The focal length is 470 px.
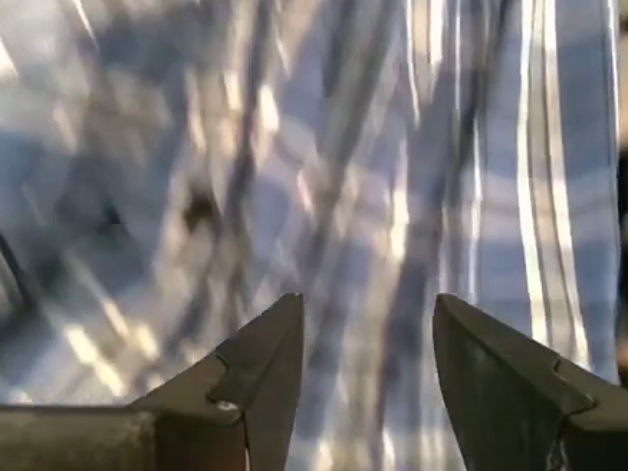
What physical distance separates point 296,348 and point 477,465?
38 millimetres

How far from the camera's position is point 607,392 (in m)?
0.062

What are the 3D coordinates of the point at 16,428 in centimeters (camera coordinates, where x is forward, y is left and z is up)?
(3.5, 2.3, -1.5)

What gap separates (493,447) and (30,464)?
0.066 metres

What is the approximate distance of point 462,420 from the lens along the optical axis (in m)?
0.087

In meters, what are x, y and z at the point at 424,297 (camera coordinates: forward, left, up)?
(0.218, -0.052, -0.029)

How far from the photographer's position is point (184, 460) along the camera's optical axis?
0.040 metres

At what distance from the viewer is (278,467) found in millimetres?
79

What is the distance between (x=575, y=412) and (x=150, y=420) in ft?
0.164

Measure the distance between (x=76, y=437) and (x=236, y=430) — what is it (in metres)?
0.023

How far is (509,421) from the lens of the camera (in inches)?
2.72

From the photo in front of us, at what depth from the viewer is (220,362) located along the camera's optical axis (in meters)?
0.070

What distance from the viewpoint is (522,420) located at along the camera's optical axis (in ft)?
0.214

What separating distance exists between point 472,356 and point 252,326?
3.9 centimetres

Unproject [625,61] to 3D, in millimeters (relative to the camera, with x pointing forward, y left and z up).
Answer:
(1253, -847, 474)

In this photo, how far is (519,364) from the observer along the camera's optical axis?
0.070m

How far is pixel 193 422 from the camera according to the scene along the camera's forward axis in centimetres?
4.2
